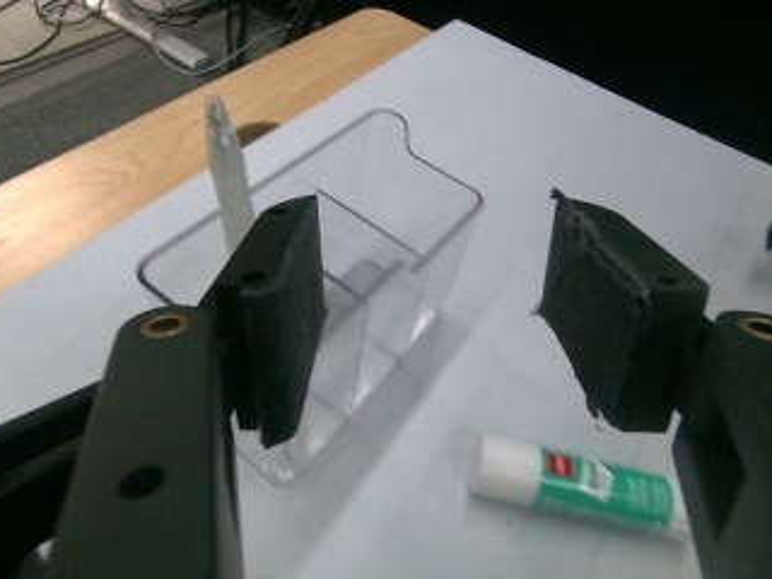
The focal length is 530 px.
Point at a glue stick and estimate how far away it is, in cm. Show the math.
Pixel: (544, 478)
Opposite edges: (576, 515), (588, 458)
Apparent size = √((588 - 576)² + (515 - 458)²) = 58 px
True size ≈ 2.4 cm
Depth = focal length · true size / apparent size = 530 · 2.4 / 58 = 21.9 cm
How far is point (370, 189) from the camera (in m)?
0.256
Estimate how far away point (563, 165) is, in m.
0.391
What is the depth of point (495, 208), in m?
0.349
